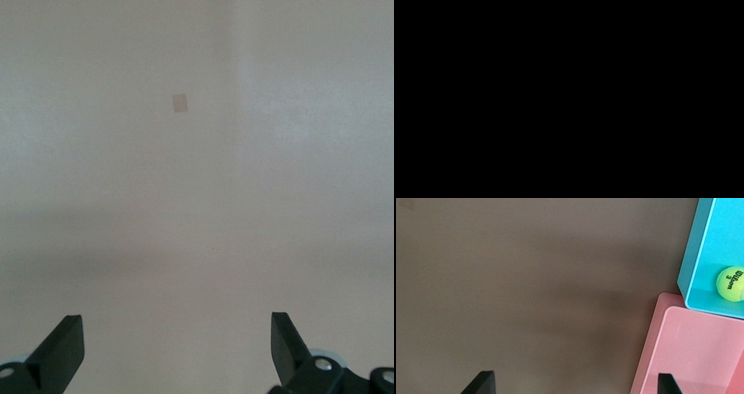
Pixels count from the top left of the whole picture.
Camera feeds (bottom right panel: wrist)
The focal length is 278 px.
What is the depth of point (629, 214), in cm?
53.8
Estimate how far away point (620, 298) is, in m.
0.590
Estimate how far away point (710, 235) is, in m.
0.547
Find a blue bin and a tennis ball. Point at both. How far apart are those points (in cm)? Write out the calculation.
Blue bin: at (702, 228), depth: about 47.3 cm
Tennis ball: at (736, 283), depth: about 51.6 cm
Offset in the image plane: about 12.5 cm
Depth offset = 51.6 - 47.3 = 4.3 cm
Straight-line distance = sqrt(offset in the image plane^2 + depth offset^2) = sqrt(12.5^2 + 4.3^2) = 13.2 cm
